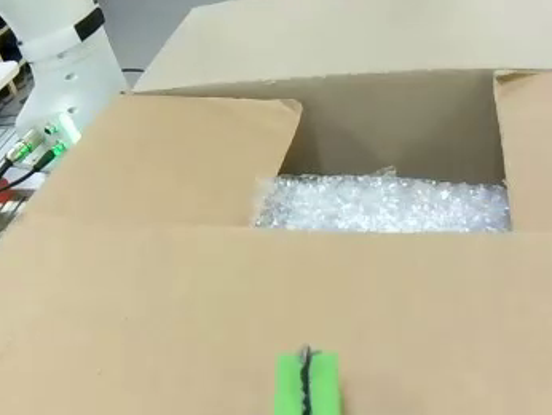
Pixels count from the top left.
| the point at x=350, y=16/the point at x=431, y=50 farther from lens | The point at x=350, y=16. |
| the point at x=350, y=16–the point at x=70, y=18 distance | 42.2 cm. |
| depth of the point at x=117, y=187 | 26.2 cm. |
| direct distance the point at x=150, y=179–the point at x=431, y=50 | 15.7 cm. |
| estimated depth of the point at x=337, y=45 | 31.3 cm. |
| the point at x=125, y=42 distance from viewpoint | 276.4 cm. |
| distance from the point at x=117, y=187 to the point at x=125, y=42 | 271.9 cm. |
